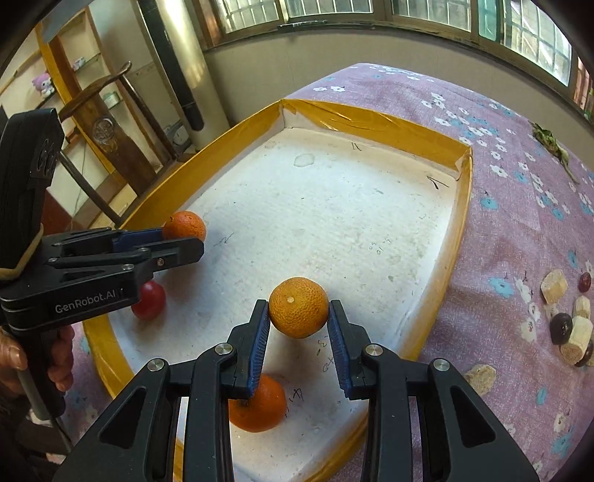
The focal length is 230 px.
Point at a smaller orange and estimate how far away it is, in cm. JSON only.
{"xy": [184, 223], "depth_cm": 15.4}
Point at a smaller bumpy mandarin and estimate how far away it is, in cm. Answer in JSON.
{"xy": [297, 308], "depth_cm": 10.3}
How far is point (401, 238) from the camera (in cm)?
15.5
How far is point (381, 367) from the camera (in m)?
0.07
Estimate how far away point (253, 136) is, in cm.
24.0
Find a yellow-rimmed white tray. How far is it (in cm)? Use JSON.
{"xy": [353, 200], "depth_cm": 18.3}
